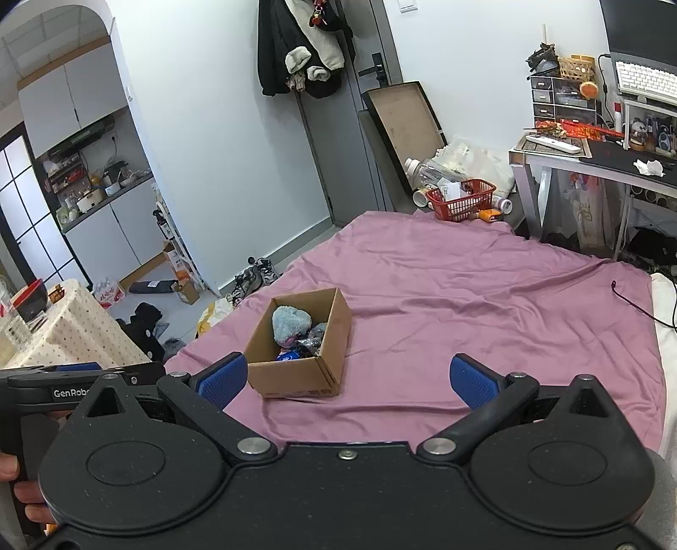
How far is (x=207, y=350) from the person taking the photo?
68.1 centimetres

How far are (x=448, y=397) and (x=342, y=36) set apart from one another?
5.019ft

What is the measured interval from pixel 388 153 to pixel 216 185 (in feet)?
3.177

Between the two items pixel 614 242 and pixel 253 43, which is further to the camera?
pixel 253 43

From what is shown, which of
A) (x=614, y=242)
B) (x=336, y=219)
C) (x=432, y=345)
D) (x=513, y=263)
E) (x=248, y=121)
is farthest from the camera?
(x=336, y=219)

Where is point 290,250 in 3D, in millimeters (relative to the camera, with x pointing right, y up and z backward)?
(-362, 178, -1941)

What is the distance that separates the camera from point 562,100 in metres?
0.666

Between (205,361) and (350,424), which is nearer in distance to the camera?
(350,424)

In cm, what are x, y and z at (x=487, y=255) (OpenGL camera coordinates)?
(32.7, 5.5, -68.7)

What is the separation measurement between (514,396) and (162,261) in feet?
9.387

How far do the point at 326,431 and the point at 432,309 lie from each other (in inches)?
12.02

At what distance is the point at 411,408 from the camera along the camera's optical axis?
1.437 feet

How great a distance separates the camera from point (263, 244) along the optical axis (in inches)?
71.63

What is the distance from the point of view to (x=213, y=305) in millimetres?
1413

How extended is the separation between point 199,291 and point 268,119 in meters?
1.116

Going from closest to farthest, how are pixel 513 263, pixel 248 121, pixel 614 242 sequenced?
1. pixel 513 263
2. pixel 614 242
3. pixel 248 121

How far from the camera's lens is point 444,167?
1019 mm

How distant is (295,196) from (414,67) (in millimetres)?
1060

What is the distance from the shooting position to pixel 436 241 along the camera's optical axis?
795 millimetres

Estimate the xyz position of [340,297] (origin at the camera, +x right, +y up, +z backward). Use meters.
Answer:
(-0.014, -0.035, -0.598)

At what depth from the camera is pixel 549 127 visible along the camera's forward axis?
27.54 inches

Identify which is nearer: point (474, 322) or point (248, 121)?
point (474, 322)

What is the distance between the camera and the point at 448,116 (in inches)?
44.67
